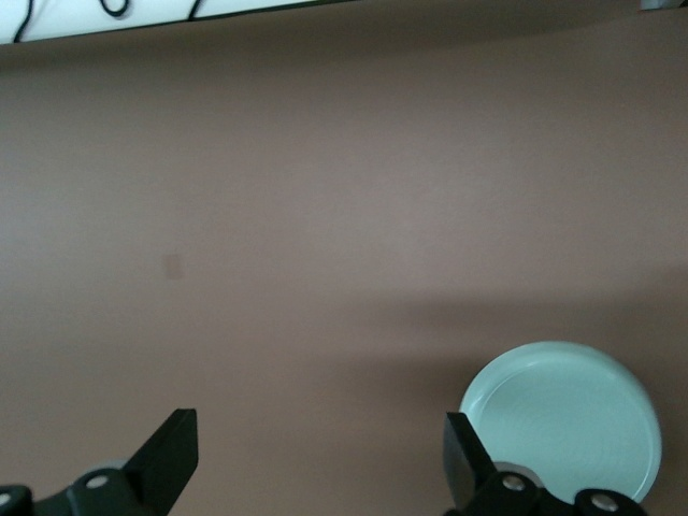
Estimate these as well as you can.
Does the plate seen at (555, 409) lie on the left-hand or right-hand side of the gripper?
right
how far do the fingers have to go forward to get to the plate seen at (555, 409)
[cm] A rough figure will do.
21
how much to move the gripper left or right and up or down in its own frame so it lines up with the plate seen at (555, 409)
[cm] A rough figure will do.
20 to the right / 9 down
